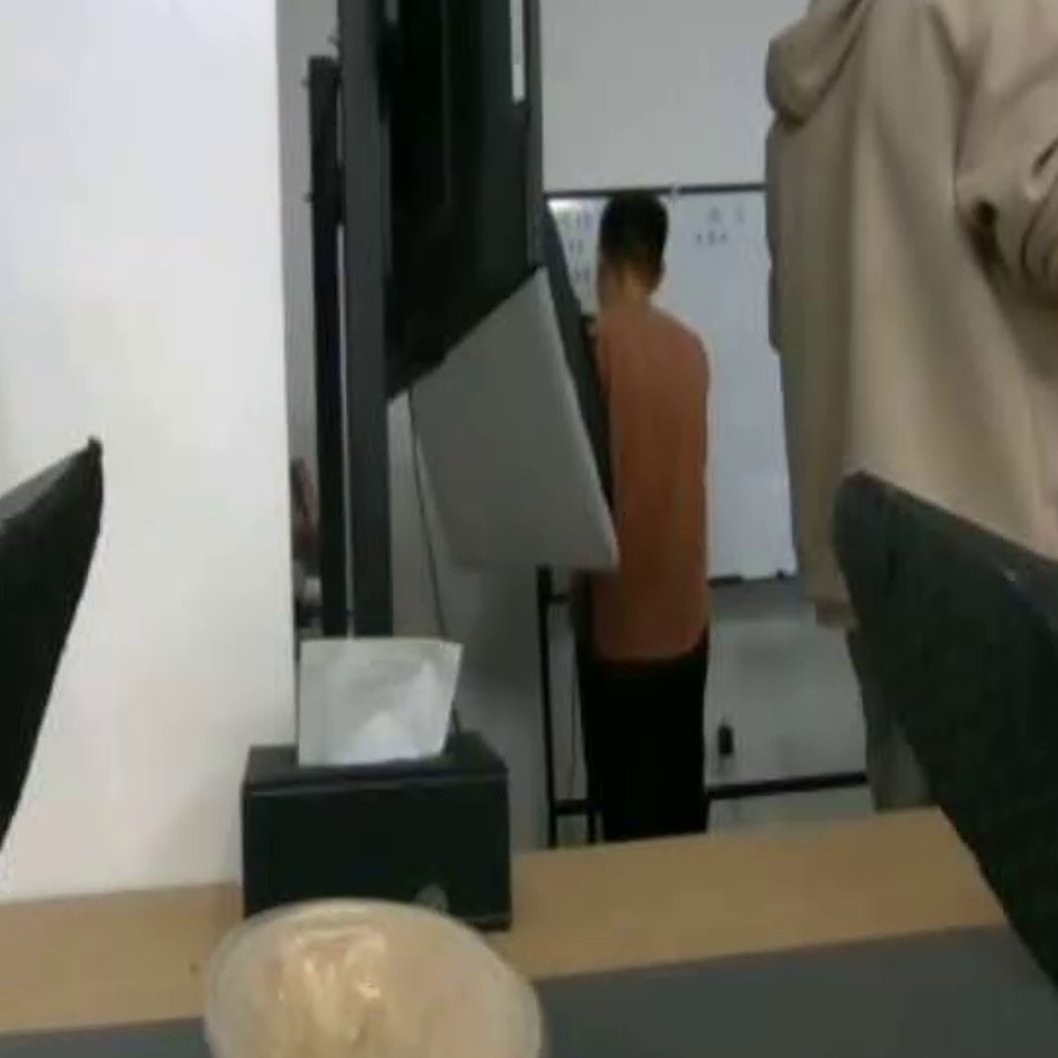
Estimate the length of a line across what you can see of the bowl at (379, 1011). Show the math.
True span: about 15.7 cm
Edges: (206, 1011), (540, 1011)
Span in the image = 540 - 206 = 334 px
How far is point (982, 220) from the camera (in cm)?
116.6
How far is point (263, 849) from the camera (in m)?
0.702
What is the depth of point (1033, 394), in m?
1.168
